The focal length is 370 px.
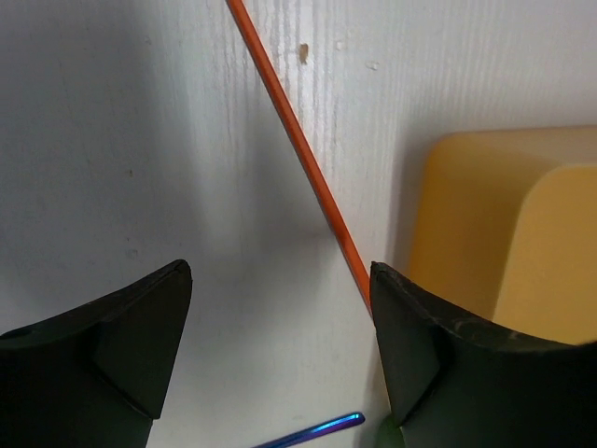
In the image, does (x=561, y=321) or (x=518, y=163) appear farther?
(x=561, y=321)

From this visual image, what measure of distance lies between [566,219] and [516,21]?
0.12 meters

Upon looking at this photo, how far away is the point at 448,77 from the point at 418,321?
0.12 meters

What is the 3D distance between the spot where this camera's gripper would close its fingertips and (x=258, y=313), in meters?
0.04

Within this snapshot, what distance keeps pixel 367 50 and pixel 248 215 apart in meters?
0.08

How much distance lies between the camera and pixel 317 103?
14.6 centimetres

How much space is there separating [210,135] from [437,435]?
0.394 feet

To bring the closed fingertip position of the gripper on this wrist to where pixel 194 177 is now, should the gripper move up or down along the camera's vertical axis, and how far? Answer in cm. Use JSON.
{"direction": "up", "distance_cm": 3.7}

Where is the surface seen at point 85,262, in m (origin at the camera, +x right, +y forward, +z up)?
(-0.085, 0.150, -0.014)

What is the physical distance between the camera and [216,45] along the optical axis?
12.9cm

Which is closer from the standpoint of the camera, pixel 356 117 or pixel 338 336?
pixel 356 117

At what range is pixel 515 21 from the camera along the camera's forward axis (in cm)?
15.2

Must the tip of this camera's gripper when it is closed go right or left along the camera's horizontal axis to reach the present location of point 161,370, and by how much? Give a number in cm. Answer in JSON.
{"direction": "left", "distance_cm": 3.6}

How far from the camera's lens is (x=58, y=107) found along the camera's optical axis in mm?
125

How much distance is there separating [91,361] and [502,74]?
7.35 inches

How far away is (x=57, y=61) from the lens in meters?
0.12

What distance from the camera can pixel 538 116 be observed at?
17.5cm

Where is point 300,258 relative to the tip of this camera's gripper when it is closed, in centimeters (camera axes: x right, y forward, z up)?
(1.0, 2.5, 0.2)

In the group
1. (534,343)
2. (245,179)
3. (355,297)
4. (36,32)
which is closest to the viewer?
(534,343)

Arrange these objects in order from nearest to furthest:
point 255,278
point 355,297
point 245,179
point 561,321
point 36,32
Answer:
point 36,32, point 245,179, point 255,278, point 355,297, point 561,321

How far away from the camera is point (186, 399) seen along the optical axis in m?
0.19

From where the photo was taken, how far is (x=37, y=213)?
5.41 inches

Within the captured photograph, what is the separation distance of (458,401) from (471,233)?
0.09 meters

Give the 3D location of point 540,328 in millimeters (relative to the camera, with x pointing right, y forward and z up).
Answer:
(169, 245, -68)

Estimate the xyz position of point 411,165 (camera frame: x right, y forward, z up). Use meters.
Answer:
(0.056, 0.169, 0.029)

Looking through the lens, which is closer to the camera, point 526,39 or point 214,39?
point 214,39

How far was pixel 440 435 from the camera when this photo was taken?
0.260 ft
